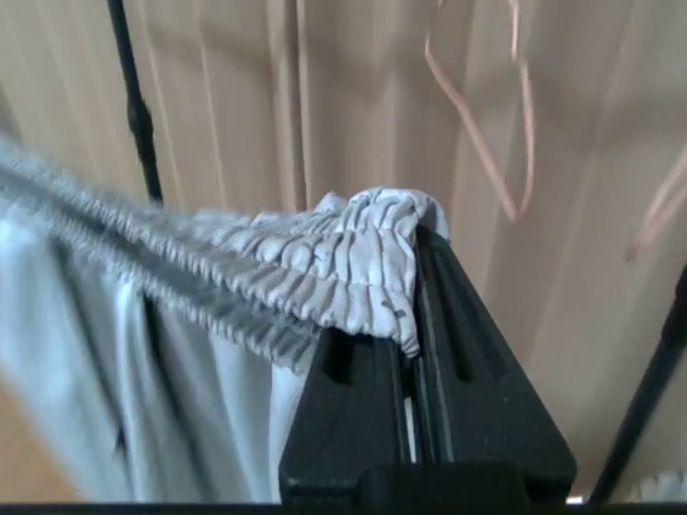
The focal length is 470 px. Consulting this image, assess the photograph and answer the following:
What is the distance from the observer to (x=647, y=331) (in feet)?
2.44

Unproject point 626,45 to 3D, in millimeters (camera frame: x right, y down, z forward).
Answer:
(346, -260, 550)

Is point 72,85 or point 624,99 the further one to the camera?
point 72,85

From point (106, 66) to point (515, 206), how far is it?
84.7 centimetres

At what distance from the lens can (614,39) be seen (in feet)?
1.81

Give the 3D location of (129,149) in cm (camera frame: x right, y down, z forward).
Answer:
(-49.6, -25.1, 110.0)

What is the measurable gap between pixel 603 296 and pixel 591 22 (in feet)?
1.38

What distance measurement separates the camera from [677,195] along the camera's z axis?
0.61 meters

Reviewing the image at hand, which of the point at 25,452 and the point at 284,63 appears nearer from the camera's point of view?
the point at 284,63

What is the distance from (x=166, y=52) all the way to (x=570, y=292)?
840mm

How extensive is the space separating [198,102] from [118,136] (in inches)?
11.42

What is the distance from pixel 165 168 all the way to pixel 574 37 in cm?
83.9

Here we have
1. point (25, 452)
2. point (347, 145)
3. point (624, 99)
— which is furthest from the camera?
point (25, 452)

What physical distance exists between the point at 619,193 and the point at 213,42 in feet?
2.26

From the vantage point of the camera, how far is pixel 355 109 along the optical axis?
76.2 centimetres

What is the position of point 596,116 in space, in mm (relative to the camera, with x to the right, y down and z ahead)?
(339, -189, 607)

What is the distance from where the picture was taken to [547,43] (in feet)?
1.93

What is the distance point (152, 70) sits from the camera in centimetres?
89.8

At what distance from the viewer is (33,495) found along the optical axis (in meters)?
1.07

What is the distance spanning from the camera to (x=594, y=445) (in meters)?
0.94

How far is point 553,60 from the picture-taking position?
0.59m

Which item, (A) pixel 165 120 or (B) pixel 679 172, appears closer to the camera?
(B) pixel 679 172

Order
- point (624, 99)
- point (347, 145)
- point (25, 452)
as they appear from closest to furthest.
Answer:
point (624, 99) → point (347, 145) → point (25, 452)
